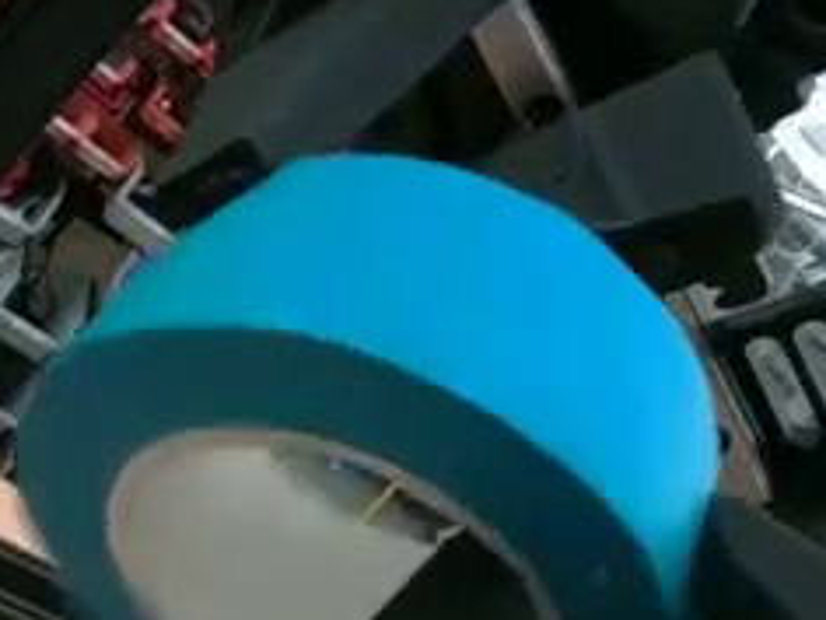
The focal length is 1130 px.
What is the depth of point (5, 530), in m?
0.679
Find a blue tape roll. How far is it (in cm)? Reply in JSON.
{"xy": [390, 313], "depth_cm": 8.7}
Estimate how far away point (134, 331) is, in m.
0.089
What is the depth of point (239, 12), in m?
0.159
